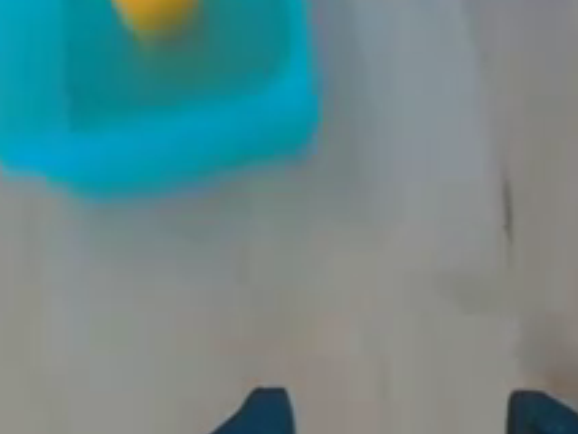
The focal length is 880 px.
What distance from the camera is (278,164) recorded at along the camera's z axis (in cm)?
35.9

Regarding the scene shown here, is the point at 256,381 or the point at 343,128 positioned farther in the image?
the point at 343,128

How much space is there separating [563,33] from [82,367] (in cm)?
23.1

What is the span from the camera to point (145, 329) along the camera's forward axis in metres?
0.348

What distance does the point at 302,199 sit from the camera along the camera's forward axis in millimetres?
351

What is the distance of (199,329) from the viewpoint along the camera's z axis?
0.342 meters

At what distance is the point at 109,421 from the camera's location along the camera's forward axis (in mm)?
338

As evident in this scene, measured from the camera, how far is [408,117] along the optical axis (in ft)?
1.156

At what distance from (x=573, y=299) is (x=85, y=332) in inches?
7.48

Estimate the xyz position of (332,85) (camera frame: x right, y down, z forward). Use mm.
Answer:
(18, -53, 366)

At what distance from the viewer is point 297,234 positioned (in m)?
0.347

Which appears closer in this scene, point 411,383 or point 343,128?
point 411,383

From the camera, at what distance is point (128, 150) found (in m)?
0.325

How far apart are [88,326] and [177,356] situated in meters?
0.041

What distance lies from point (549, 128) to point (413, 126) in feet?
0.171

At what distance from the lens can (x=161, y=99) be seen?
1.256 feet

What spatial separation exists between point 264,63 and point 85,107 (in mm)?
82

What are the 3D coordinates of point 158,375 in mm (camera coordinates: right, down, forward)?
(-51, 62, 340)

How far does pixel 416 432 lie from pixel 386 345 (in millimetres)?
34

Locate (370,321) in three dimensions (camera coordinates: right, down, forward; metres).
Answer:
(0.031, 0.040, 0.327)
